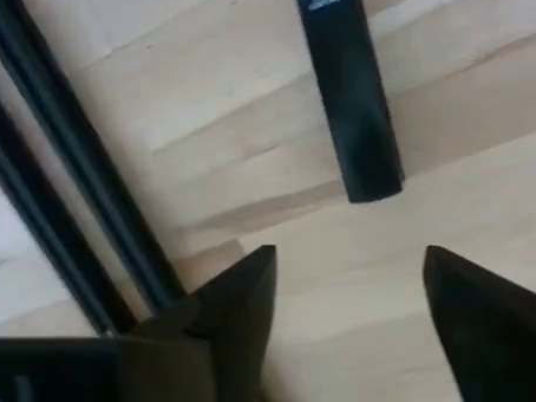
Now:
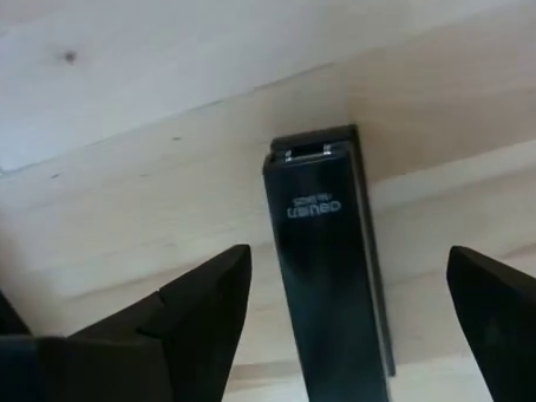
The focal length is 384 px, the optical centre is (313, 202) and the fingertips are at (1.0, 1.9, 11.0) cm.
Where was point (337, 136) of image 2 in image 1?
out of view
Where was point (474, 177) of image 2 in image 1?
[445, 0]
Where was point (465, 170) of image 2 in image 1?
out of view
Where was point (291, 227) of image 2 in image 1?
[314, 21]
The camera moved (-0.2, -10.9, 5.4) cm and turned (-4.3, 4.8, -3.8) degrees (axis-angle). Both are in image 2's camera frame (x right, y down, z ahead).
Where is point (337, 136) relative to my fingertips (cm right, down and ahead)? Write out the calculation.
In image 1: out of view, so can't triangulate
Estimated depth: about 13.2 cm
Right of the camera = (x - centre x) * depth / focal length = (337 - 313) * 13.2 / 384 = 0.8 cm
Down from the camera = (y - centre y) * depth / focal length = (136 - 202) * 13.2 / 384 = -2.3 cm
Offset = (right, down, depth) - fingertips = (0.8, -2.3, 13.2) - (1.0, 1.9, 11.0) = (-0.2, -4.2, 2.2) cm
Between the fingers? no
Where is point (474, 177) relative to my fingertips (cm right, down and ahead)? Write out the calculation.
In image 1: (445, 0)
Lens distortion: small
Without the rotation = (445, 0) rotated by (4.3, -4.8, 3.8) degrees = (429, -24)
Disparity in y = -24 - 177 = -201 px
Pixels from centre = -24 - 202 = -226 px
Depth = (focal length * move down - pixels from centre * move ahead) / disparity = (384 * (-10.9) - (-226) * 5.4) / (-201) = (-4185.6 - (-1220.4)) / (-201) = -2965.2 / (-201) = 14.8 cm
Right of the camera = (x - centre x) * depth / focal length = (474 - 313) * 14.8 / 384 = 6.2 cm
Down from the camera = (y - centre y) * depth / focal length = (177 - 202) * 14.8 / 384 = -1.0 cm
Offset = (right, down, depth) - fingertips = (6.2, -1.0, 14.8) - (1.0, 1.9, 11.0) = (5.2, -2.9, 3.8) cm
Between the fingers? no
